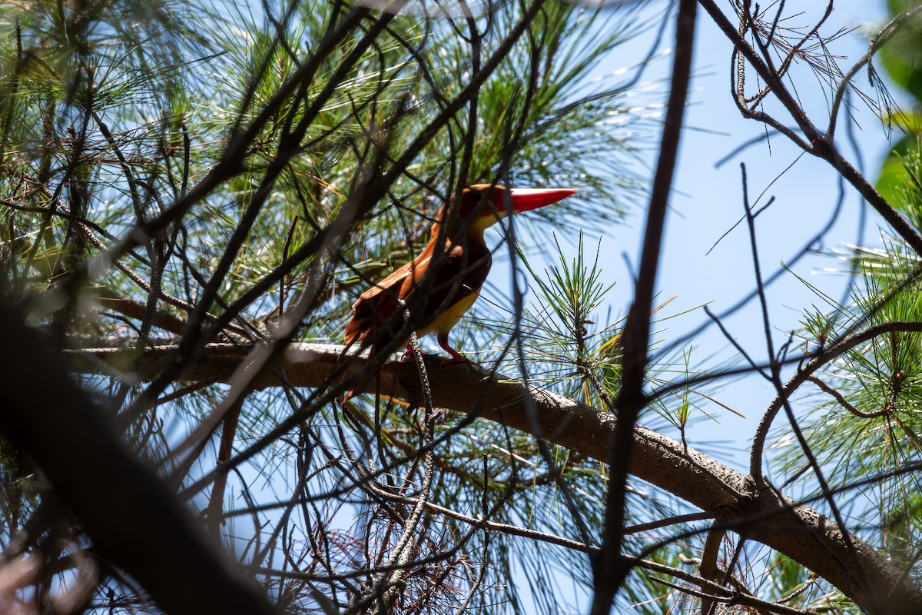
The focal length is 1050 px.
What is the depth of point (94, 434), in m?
0.42
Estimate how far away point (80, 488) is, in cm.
42.0
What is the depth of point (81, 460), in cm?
42.1
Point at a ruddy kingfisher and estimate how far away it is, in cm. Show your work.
Location: (449, 277)
Opposite edges: (347, 397), (522, 189)
Span in the image = sqrt((522 - 347)**2 + (397 - 189)**2) = 272 px
Real span ~ 22.0 cm
Distance from the camera = focal length * real span / span in the image = 1050 * 22.0 / 272 = 84.9 cm
